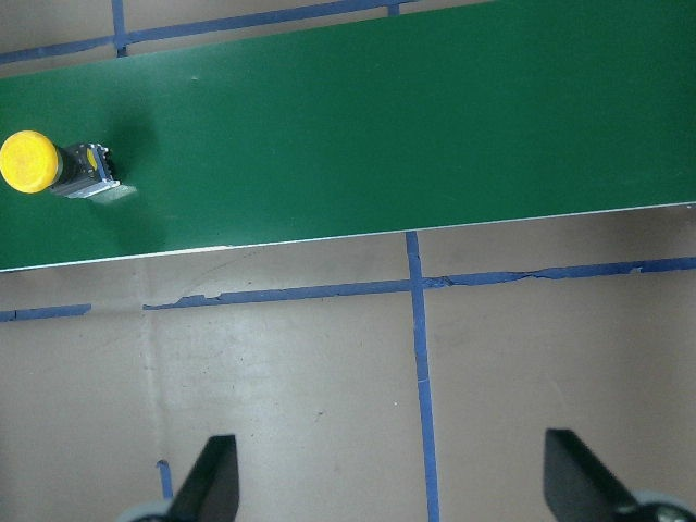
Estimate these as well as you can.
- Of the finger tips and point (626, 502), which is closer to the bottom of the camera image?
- Point (626, 502)
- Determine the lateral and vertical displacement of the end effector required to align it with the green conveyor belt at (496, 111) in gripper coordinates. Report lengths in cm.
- 8.9 centimeters to the right and 13.9 centimeters up
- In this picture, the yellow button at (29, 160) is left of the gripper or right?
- Left
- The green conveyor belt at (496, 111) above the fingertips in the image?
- Yes
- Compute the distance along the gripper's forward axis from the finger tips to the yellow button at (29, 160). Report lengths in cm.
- 16.4 centimeters
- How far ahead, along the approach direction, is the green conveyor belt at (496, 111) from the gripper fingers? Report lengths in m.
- 0.207 meters
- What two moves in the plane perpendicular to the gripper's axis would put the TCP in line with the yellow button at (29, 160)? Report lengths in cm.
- 21.1 centimeters to the left and 10.3 centimeters up
